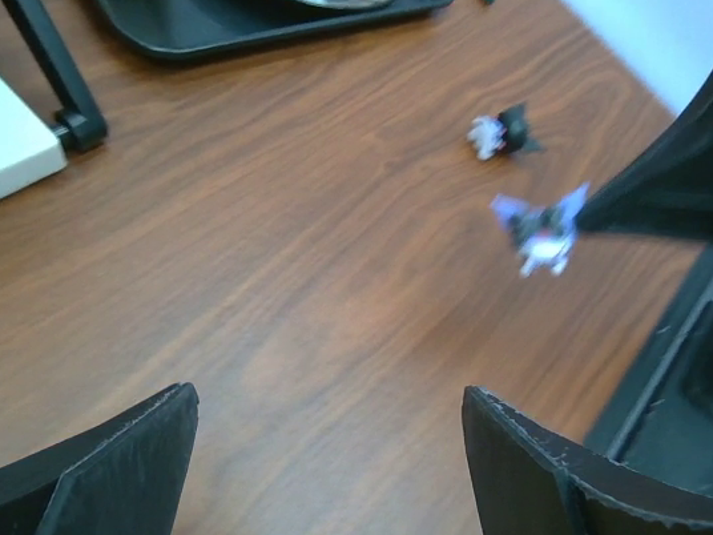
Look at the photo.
the small figurine at (503, 135) left-right offset from the fingertips	right: 13.6 cm
forward distance from fingertips along the gripper's pointing direction to the small figurine at (503, 135)	32.6 cm
